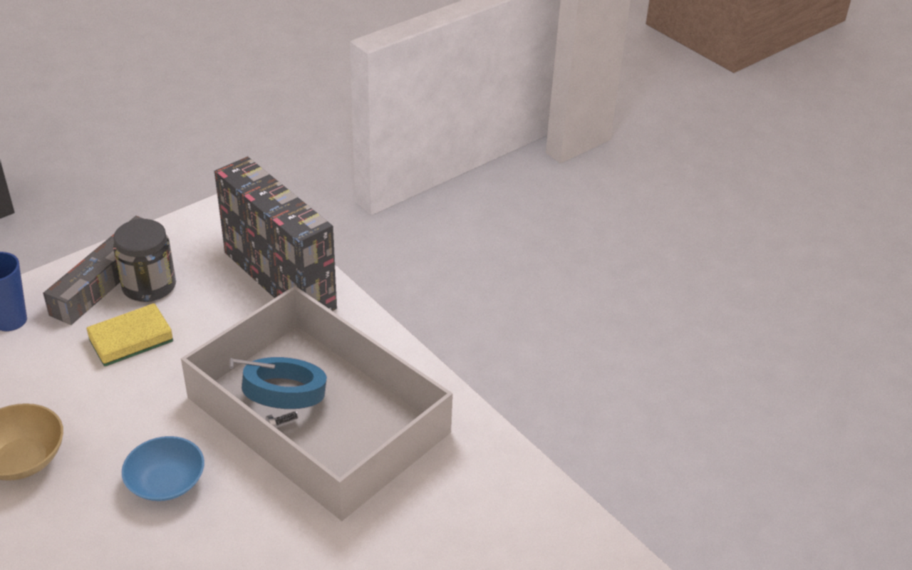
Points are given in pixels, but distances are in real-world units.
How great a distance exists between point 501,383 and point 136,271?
97.9cm

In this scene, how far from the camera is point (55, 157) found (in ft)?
9.90

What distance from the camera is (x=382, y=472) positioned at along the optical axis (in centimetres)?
146.6

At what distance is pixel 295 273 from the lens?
1650mm

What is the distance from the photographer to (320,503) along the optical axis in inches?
57.59

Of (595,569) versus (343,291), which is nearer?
(595,569)

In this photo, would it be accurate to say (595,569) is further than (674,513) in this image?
No

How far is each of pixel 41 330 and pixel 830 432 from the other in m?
1.54

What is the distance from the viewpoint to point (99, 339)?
1.64 m

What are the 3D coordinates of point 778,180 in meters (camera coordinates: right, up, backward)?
(0.831, 0.269, -3.037)

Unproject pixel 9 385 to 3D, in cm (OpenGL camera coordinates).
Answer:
(-60.6, -13.6, -159.9)

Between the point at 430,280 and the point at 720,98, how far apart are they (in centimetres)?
114.2

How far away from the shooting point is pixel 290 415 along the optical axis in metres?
1.55

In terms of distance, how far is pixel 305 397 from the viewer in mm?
1529

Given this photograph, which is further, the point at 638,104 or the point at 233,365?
the point at 638,104

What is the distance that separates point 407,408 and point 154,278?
0.43 metres

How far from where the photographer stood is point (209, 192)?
2.93 metres
